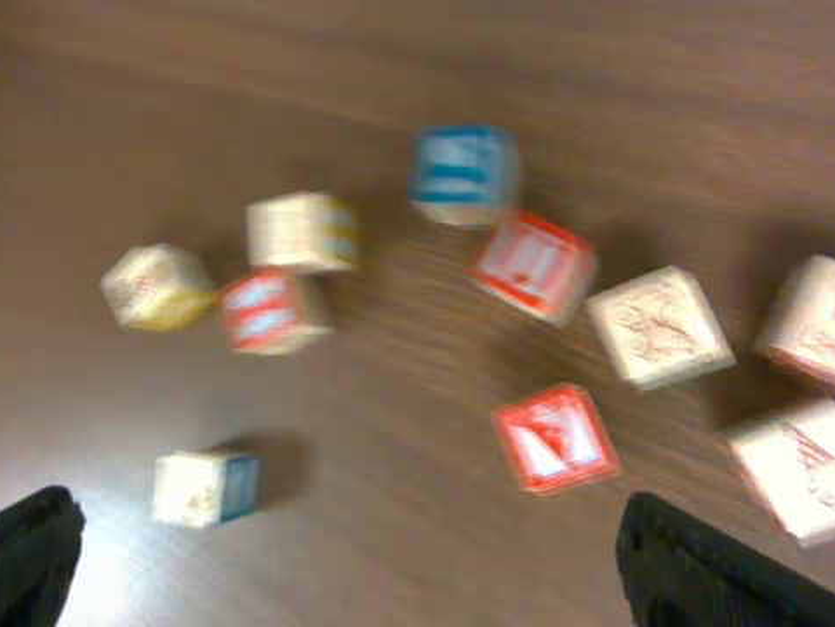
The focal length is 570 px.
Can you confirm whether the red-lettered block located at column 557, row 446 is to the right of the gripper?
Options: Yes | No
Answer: Yes
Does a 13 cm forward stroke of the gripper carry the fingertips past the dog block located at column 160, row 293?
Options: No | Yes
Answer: No
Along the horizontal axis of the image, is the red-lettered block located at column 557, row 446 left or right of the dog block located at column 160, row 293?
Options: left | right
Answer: right
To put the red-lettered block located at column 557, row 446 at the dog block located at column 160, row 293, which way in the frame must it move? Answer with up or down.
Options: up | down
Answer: up
